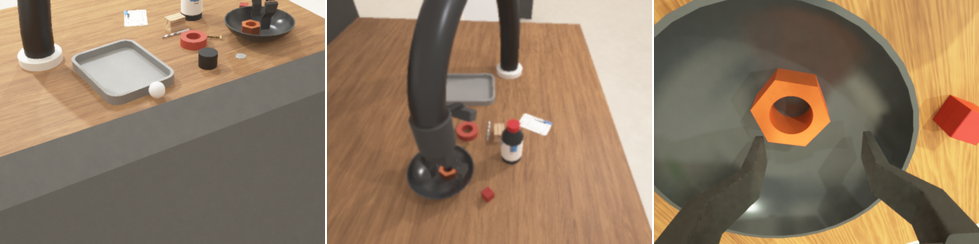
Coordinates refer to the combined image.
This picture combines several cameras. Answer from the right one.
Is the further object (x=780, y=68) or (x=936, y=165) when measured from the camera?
(x=936, y=165)

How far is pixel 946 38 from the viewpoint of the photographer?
0.442 feet

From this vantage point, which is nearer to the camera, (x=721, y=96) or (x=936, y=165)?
(x=721, y=96)

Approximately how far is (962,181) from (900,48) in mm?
138

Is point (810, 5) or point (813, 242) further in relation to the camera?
point (813, 242)

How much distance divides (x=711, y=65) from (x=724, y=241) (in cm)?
17.5

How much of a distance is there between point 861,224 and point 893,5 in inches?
7.43

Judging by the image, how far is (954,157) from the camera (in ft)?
0.602

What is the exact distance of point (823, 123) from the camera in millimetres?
130

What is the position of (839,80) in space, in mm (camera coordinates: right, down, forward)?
(14, -25, 136)

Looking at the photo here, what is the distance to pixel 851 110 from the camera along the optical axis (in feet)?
0.485

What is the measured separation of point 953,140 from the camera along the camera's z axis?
0.572 ft

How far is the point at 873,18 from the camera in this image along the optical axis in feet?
0.414

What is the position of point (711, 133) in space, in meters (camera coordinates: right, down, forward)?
(-0.069, 0.007, 0.149)

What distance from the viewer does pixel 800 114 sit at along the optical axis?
0.149m

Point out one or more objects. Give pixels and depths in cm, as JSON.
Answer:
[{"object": "nut", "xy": [784, 124], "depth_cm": 14.0}, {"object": "bowl", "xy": [722, 85], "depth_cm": 13.6}, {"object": "block", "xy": [962, 120], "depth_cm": 13.9}]

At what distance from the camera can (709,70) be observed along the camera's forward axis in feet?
0.412

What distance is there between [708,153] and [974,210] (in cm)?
24.2
